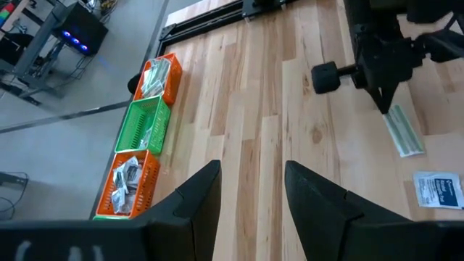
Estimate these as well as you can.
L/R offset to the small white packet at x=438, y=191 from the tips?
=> right 27.1 centimetres
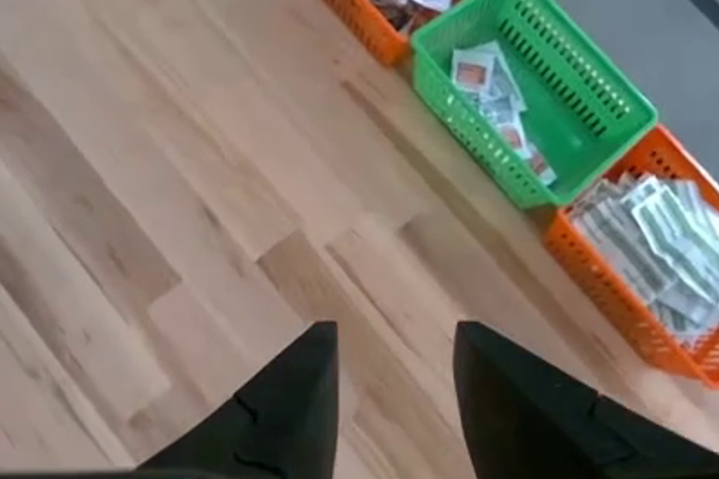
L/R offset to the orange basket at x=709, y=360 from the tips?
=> right 22.6 centimetres
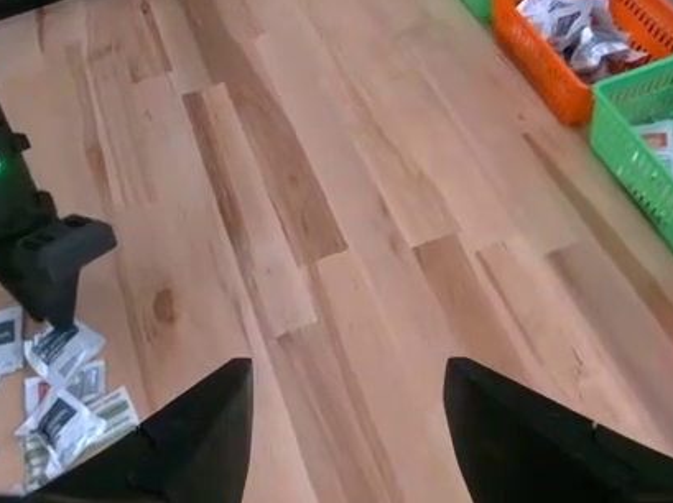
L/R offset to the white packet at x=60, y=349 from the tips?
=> left 20.0 centimetres
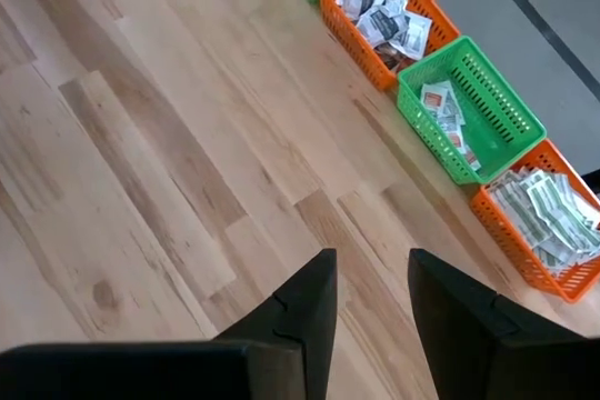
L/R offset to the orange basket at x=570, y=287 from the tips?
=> right 23.0 centimetres
